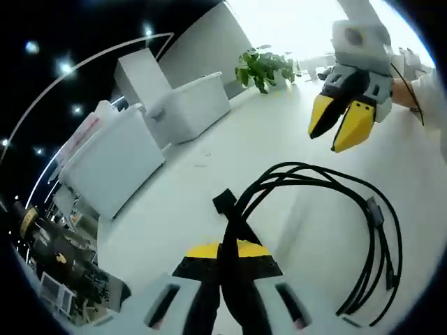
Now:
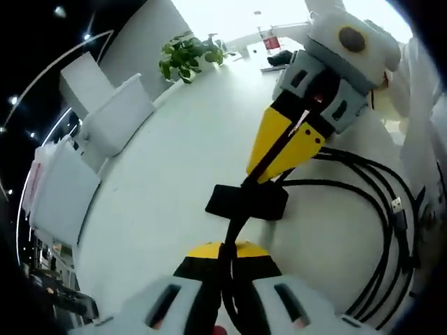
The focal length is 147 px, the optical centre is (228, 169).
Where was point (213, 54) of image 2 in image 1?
[287, 70]
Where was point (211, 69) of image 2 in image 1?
[284, 84]
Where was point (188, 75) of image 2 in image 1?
[263, 86]
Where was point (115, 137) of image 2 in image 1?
[194, 121]
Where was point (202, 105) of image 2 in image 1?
[301, 109]
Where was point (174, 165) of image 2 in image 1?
[301, 145]
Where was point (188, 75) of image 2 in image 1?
[262, 86]
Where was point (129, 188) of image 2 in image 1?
[232, 163]
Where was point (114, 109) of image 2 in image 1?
[196, 96]
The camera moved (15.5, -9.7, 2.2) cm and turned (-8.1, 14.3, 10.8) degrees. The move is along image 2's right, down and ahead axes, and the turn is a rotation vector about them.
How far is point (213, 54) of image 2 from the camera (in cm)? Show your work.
Match in image 1: (287, 70)
Lens distortion: too large to triangulate
Depth by eye: about 64.2 cm
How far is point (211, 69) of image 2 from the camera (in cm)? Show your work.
Match in image 1: (284, 84)
Lens distortion: too large to triangulate
Depth by eye: about 73.9 cm
